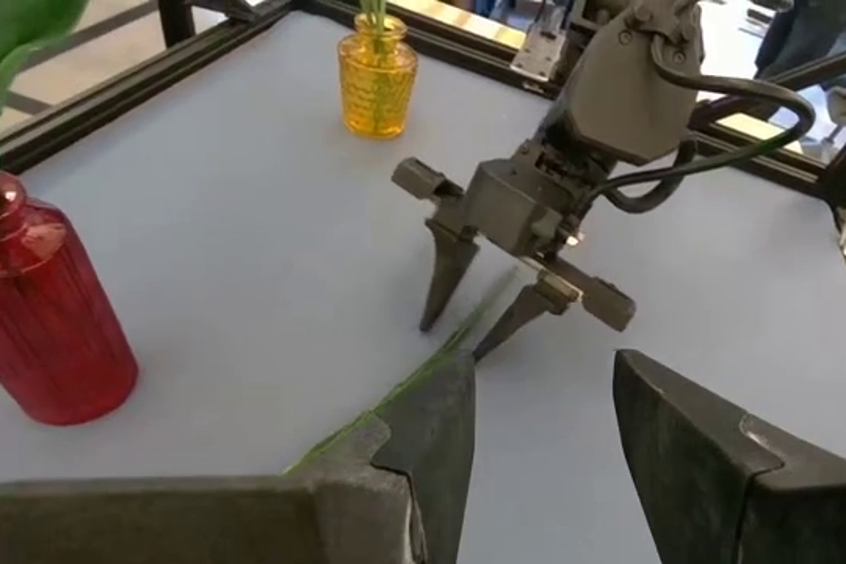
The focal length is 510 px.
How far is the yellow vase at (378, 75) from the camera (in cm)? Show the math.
Real size ≈ 6.7 cm
Edges: (340, 75), (414, 75)
Size in pixels = 414 − 340 = 74 px
Depth = focal length × real size / size in pixels = 510 × 6.7 / 74 = 46.2 cm
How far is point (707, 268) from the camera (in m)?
0.499
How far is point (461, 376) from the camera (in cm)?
9.0
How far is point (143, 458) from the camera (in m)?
0.264
